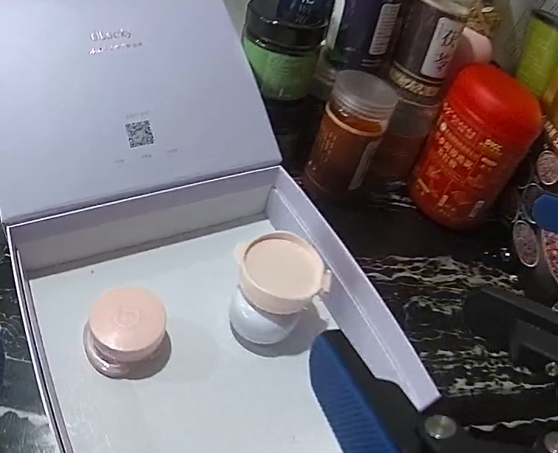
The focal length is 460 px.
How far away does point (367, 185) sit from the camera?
475mm

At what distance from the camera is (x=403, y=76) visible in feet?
1.377

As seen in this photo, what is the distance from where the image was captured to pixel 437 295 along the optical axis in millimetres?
411

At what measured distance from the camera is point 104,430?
0.837 ft

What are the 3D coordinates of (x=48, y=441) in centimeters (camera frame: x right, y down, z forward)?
(-13.9, 14.2, 24.0)

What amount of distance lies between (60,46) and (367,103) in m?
0.258

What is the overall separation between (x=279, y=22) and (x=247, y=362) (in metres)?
0.269

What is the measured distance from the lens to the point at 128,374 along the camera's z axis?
0.939 ft

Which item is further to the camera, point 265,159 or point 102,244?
point 265,159

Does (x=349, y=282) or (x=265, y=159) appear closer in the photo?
(x=349, y=282)

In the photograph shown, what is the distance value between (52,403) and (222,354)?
12.5 cm

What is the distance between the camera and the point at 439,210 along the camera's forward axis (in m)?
0.462

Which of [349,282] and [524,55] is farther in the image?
[524,55]

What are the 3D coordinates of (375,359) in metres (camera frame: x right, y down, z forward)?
(0.075, 0.097, 0.324)

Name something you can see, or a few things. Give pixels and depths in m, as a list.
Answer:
- open lilac box [233, 442]: 0.276 m
- peach cap [277, 283]: 0.298 m
- box lid [114, 65]: 0.325 m
- pink-lidded jar [126, 327]: 0.274 m

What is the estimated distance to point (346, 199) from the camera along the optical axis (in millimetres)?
452

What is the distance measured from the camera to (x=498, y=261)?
0.468 meters

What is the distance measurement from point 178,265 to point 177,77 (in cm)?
15.2
